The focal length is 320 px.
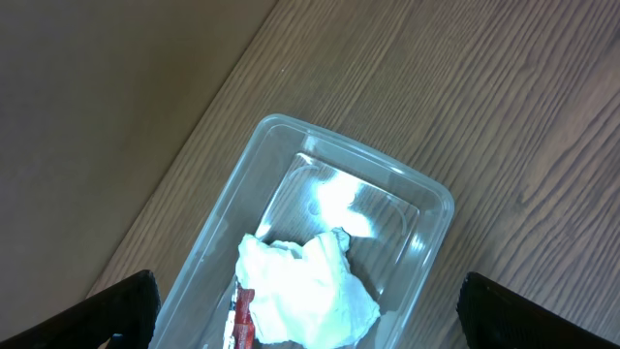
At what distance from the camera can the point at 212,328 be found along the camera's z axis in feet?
1.203

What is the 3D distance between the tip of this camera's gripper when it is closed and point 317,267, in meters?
0.233

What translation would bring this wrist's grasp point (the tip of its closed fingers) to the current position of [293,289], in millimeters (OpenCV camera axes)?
(-14, 84, 227)

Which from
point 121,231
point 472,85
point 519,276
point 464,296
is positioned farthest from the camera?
point 121,231

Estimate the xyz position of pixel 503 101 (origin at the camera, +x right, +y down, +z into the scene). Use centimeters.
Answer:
(21.7, -8.0, 34.6)

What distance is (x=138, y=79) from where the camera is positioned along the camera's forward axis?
0.320 meters

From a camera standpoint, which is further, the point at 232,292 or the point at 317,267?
the point at 232,292

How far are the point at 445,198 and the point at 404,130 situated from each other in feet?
0.447

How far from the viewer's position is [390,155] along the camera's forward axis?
36.0cm

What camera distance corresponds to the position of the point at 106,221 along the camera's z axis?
1.240 ft

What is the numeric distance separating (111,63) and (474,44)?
38.6cm

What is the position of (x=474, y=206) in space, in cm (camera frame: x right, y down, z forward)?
(17.7, 3.6, 33.2)

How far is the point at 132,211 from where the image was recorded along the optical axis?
0.407 metres

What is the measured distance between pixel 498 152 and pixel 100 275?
513mm

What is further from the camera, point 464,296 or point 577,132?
point 577,132

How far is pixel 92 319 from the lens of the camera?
0.222ft

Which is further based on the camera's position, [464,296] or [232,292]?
[232,292]

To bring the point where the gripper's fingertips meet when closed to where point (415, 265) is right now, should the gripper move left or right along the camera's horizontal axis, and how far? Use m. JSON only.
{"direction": "right", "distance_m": 0.091}

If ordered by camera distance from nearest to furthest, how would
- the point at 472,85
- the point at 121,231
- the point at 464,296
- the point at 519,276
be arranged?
the point at 464,296
the point at 519,276
the point at 472,85
the point at 121,231

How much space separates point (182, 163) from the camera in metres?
0.418

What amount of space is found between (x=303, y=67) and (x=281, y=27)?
0.227ft

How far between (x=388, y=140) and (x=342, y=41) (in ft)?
0.470

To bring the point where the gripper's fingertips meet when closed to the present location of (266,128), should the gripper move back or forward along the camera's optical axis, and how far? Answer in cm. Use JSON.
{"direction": "forward", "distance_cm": 19.7}

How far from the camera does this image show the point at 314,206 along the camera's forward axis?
369 millimetres

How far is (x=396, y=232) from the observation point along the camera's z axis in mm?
344

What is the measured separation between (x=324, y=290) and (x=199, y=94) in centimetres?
28.2

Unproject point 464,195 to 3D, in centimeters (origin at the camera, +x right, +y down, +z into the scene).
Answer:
(16.9, 2.4, 33.7)
